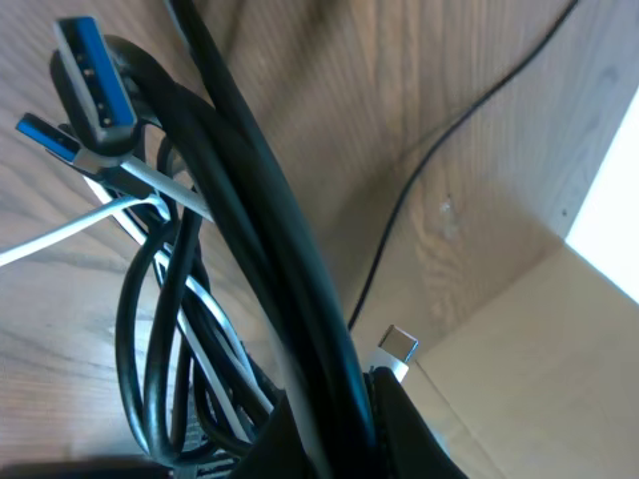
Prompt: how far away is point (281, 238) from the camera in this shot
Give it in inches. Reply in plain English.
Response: The distance between the lens and point (281, 238) is 2.5 inches.

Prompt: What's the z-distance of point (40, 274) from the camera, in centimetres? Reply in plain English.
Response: The z-distance from the camera to point (40, 274) is 22.8 centimetres.

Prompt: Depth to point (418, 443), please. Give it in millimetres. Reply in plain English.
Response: In this image, the depth of point (418, 443) is roughly 63 millimetres.

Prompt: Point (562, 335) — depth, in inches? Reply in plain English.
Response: The range from the camera to point (562, 335) is 32.8 inches.

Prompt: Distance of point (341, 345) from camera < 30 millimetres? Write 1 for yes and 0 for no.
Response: 0

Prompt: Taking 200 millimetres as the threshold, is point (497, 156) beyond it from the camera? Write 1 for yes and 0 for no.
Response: 1

